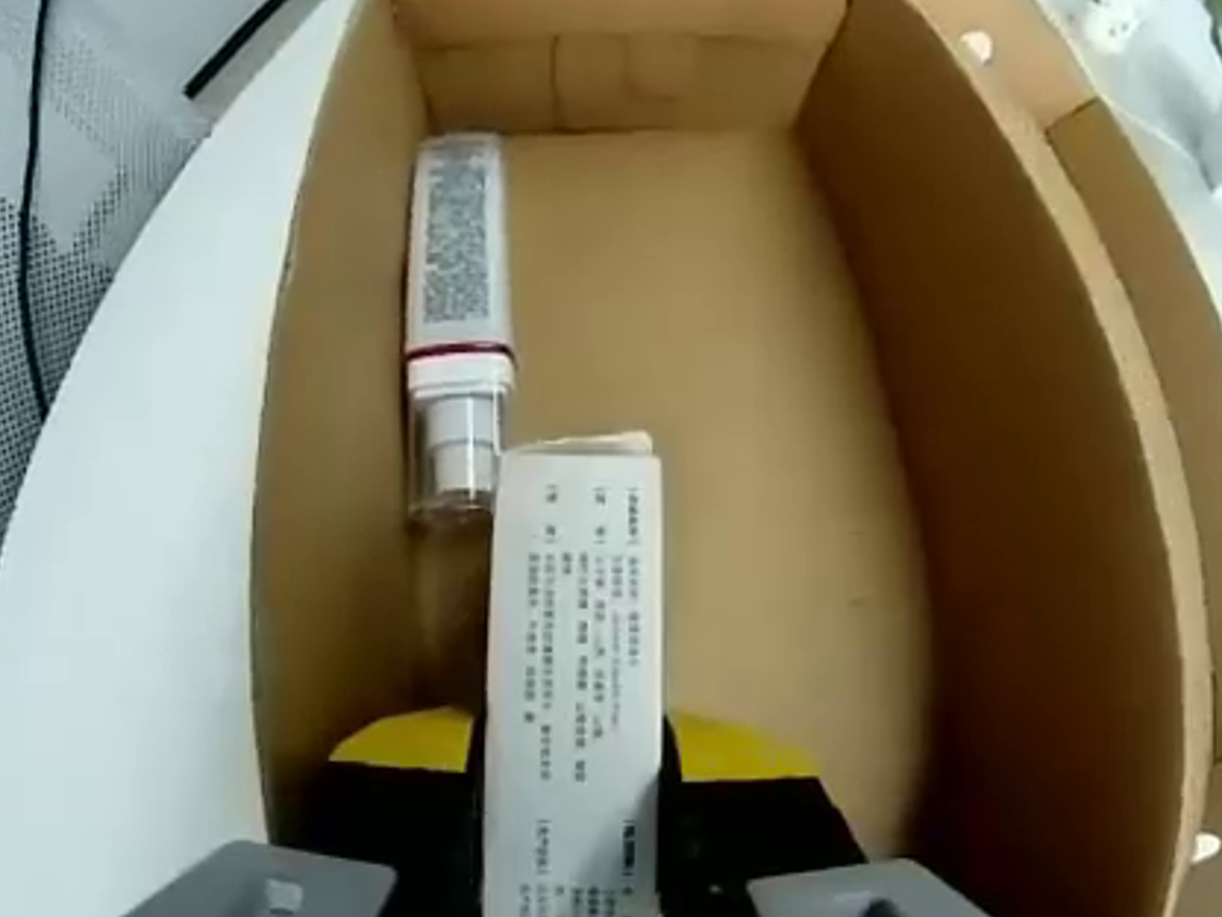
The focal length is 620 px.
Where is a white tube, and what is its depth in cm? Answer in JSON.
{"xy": [459, 330], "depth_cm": 15.5}
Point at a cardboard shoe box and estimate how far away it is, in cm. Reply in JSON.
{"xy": [812, 254], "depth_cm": 19.6}
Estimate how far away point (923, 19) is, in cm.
12.5
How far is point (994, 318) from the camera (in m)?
0.126
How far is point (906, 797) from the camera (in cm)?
13.4
